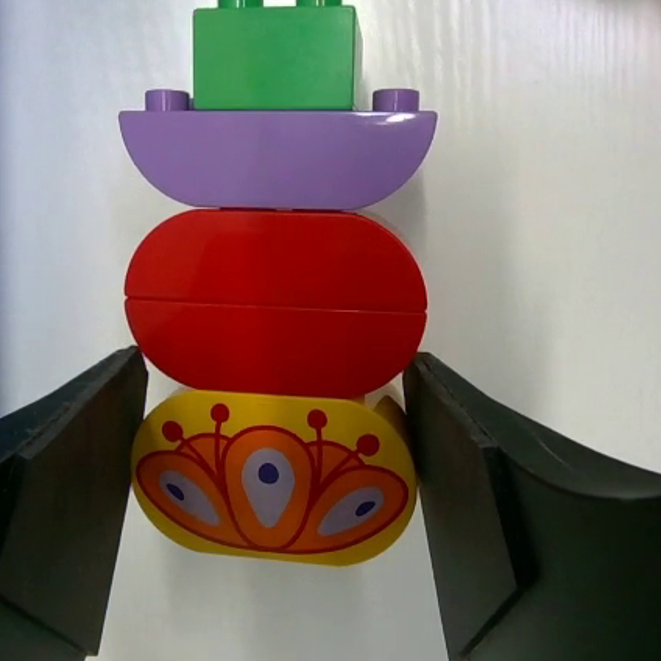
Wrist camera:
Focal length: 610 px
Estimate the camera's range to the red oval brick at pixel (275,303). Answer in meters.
0.122 meters
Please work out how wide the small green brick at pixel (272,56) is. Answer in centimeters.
1.9 centimeters
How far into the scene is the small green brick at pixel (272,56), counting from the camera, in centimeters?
11.5 centimeters
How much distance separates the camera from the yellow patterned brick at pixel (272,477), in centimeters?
12.8 centimeters
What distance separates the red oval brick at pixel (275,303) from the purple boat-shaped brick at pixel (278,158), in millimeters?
28 millimeters
